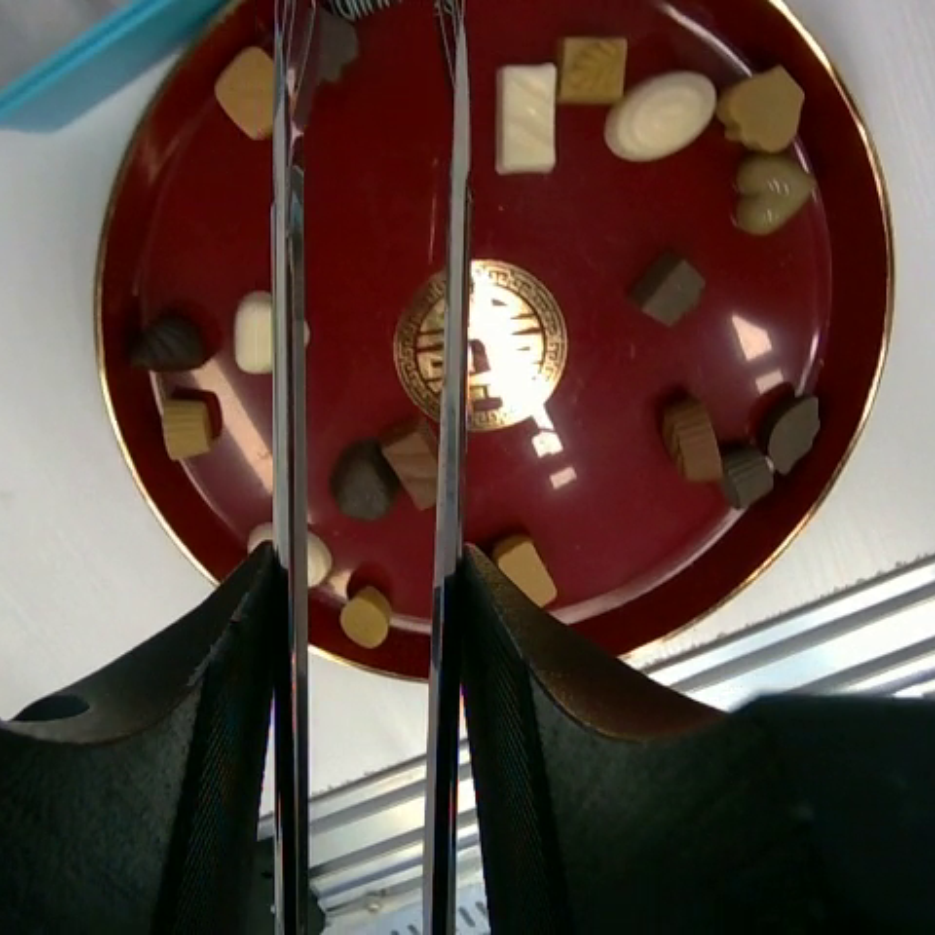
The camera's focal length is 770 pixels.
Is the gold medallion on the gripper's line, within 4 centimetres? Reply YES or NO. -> NO
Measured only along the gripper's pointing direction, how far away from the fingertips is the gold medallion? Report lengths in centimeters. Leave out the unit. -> 16.2
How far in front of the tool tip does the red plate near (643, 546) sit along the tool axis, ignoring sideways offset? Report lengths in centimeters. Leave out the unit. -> 11.2
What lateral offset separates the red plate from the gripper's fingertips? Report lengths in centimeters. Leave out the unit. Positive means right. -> +12.2
